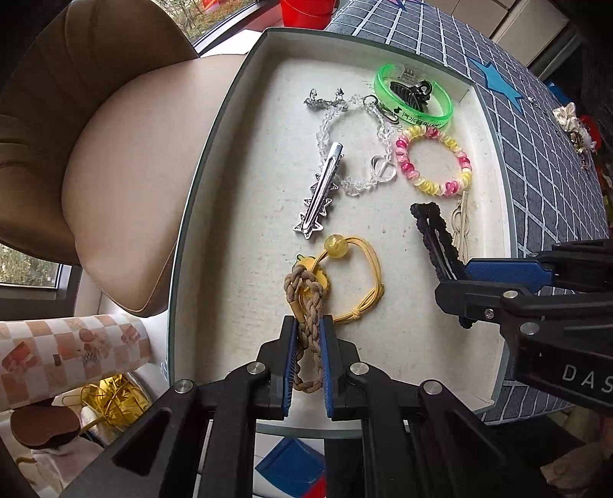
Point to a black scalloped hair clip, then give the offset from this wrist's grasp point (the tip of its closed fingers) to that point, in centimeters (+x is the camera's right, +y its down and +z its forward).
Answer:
(437, 238), offset (7.6, -4.9, -0.6)

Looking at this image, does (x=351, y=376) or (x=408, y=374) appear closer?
(x=351, y=376)

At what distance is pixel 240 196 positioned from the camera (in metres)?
0.142

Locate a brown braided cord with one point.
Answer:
(307, 307)

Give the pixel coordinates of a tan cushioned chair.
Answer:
(115, 153)

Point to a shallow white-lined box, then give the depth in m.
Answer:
[230,161], 0.141 m

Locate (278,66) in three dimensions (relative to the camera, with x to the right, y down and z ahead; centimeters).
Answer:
(-2.8, -17.8, 15.9)

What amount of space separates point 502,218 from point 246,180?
18.9 centimetres

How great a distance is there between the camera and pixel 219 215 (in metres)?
0.137

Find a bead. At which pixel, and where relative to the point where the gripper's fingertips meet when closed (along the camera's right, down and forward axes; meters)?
(336, 246), offset (0.015, -0.044, 0.001)

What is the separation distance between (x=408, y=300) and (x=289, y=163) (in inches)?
4.64

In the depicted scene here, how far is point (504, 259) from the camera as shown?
100 millimetres

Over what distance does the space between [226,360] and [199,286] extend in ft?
0.158

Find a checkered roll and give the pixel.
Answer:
[69, 356]

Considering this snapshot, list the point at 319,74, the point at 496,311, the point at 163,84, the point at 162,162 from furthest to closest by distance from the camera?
the point at 163,84, the point at 162,162, the point at 319,74, the point at 496,311

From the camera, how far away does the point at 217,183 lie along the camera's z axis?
0.131m

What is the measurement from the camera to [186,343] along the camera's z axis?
11.3 cm

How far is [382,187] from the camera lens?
148 mm

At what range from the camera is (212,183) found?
0.125 m

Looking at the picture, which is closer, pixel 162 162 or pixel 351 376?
pixel 351 376

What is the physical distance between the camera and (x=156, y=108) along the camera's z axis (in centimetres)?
28.0

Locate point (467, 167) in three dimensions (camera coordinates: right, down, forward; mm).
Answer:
(133, -78, 154)

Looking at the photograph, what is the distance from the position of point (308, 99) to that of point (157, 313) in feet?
1.021
